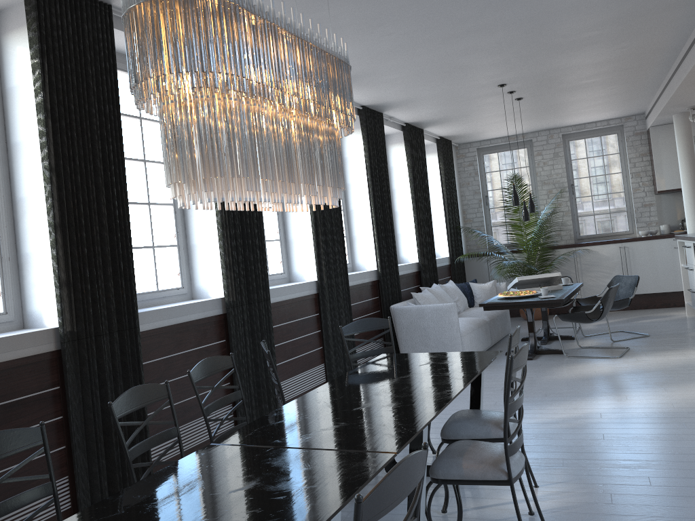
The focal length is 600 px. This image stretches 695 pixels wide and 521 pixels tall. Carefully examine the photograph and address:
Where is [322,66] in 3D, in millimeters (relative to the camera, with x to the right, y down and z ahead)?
(-106, -725, 2570)

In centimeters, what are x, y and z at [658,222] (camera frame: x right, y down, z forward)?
(534, -24, 1033)

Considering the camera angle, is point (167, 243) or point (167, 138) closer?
point (167, 138)

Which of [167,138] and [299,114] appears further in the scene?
[299,114]

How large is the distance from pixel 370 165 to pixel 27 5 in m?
4.68

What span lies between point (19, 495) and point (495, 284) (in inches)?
305

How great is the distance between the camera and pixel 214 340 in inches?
188

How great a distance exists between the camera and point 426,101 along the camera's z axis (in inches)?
307

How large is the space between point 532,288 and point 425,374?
15.0 ft

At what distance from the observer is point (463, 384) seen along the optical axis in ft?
10.5

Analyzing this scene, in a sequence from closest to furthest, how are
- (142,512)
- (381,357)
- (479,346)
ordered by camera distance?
(142,512)
(381,357)
(479,346)

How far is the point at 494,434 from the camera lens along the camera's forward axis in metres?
3.22

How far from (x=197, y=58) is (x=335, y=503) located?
4.81ft

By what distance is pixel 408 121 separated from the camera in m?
8.89

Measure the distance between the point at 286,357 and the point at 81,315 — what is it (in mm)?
2388

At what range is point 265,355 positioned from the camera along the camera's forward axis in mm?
3749

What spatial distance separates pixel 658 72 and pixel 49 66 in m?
7.03

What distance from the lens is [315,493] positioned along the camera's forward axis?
1955 millimetres

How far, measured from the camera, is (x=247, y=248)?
5.17m

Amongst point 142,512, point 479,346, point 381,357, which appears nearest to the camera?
point 142,512

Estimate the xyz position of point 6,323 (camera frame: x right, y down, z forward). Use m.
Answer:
(-2.06, 0.53, 3.63)

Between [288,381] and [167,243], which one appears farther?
[288,381]

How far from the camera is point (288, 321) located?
226 inches
